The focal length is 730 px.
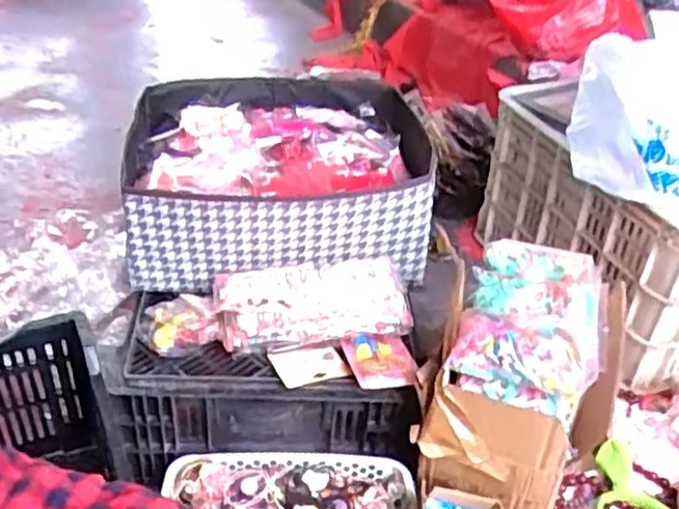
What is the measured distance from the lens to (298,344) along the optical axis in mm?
902

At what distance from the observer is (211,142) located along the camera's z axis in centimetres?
99.9

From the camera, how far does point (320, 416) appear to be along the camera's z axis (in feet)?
2.981

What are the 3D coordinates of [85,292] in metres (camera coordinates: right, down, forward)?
(-0.413, 0.062, 1.150)

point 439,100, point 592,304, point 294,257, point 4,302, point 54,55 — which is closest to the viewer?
point 592,304

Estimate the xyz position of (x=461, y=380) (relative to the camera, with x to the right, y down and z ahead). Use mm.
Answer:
(132, 139, 799)

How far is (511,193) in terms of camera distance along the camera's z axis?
1.422 metres

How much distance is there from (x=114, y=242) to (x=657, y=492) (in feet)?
3.190

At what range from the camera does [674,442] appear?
0.985 metres

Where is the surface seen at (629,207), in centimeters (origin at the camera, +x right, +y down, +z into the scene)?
(40.5, -6.4, 105.7)

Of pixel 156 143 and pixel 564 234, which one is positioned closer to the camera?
pixel 156 143

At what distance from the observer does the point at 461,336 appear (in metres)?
0.796

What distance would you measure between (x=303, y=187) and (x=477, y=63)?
1.104m

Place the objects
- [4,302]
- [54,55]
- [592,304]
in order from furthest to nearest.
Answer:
1. [54,55]
2. [4,302]
3. [592,304]

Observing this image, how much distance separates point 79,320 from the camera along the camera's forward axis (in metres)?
0.848

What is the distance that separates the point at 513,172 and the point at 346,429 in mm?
666

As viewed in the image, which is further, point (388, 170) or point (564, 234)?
point (564, 234)

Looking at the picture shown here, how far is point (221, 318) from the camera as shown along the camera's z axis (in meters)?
0.893

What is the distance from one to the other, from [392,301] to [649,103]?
1.346 ft

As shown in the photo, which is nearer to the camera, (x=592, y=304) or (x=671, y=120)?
(x=592, y=304)

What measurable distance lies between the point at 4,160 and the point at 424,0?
3.951 ft

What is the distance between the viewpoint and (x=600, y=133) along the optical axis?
1.001 m

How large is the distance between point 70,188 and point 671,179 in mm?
1235
